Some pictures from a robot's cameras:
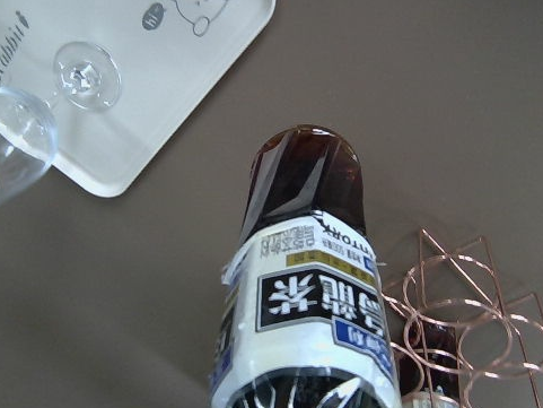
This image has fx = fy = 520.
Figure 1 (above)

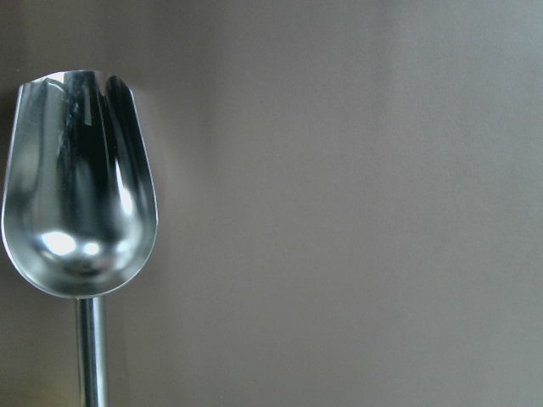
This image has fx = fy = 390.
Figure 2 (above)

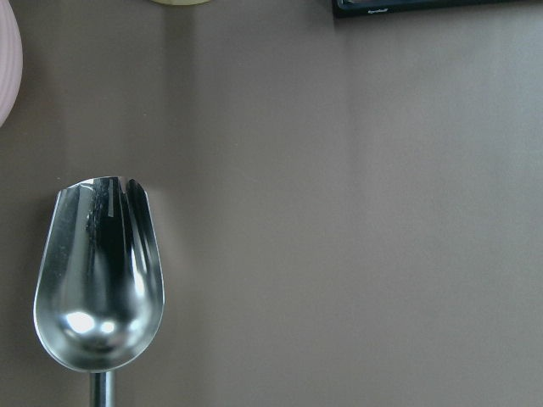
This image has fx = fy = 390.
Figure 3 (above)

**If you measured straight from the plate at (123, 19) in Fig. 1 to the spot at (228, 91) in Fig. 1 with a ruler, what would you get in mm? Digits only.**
115

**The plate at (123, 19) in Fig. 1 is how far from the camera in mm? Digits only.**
470

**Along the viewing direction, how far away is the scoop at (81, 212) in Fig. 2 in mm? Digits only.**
258

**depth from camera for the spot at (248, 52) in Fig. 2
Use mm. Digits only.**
270

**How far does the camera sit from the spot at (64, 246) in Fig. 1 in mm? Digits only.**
638

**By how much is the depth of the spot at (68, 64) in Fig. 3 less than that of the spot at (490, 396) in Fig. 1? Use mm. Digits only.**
329

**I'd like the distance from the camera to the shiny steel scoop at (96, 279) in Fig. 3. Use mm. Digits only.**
301

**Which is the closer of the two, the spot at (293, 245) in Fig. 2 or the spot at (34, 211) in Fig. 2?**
spot at (34, 211) in Fig. 2

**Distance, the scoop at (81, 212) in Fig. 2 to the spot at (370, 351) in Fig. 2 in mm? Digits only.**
256

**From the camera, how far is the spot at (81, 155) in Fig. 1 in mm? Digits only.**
558

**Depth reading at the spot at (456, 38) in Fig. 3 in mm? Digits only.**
326

